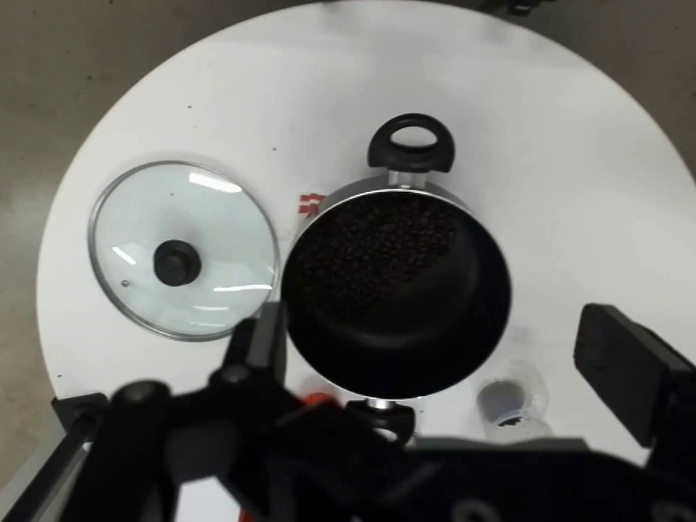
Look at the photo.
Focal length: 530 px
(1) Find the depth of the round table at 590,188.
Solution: It's about 24.8 in away.
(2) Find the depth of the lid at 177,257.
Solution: It's about 24.5 in away.
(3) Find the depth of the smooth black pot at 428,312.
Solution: It's about 26.2 in away.
